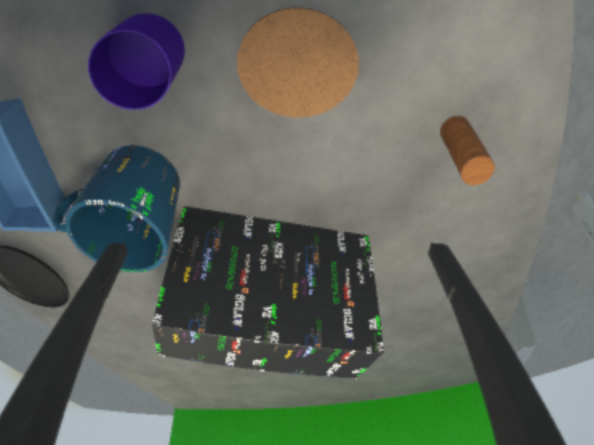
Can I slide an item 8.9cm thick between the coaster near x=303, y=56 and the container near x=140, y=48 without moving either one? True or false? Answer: False
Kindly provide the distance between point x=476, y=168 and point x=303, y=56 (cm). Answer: 15.6
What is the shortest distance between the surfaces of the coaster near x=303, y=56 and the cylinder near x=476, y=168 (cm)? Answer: 8.9
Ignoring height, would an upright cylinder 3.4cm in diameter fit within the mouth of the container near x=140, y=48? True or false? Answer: True
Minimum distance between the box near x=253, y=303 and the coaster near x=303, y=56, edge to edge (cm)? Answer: 12.7
